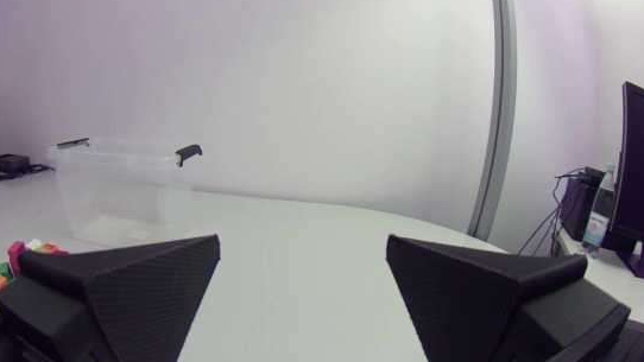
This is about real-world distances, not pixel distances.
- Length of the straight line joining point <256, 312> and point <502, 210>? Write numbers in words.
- one hundred one centimetres
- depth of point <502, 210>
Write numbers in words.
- ninety-one centimetres
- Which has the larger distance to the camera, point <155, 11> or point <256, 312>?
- point <155, 11>
